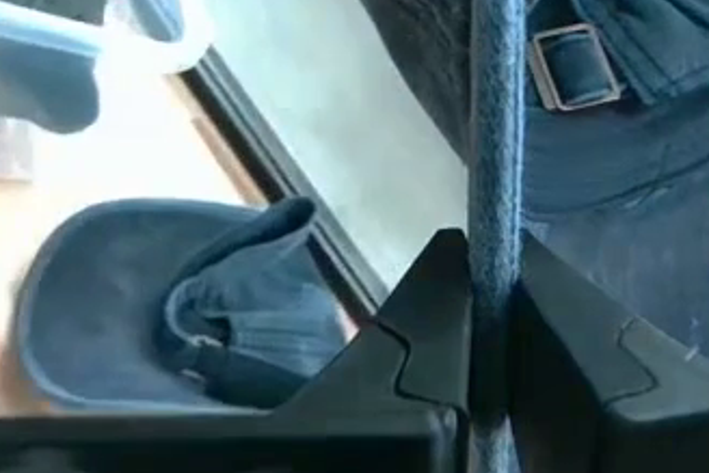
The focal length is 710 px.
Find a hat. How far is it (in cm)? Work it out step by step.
Position in the image: (178, 309)
Opposite edges: (20, 305), (336, 305)
Size in pixels = 336 - 20 = 316 px
Physical size: about 20.0 cm
Distance from the camera = focal length * physical size / size in pixels = 710 * 20.0 / 316 = 44.9 cm
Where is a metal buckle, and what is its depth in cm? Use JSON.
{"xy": [552, 106], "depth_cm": 17.3}
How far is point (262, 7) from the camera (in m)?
2.334
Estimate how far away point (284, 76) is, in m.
2.189
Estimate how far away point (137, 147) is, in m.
0.492
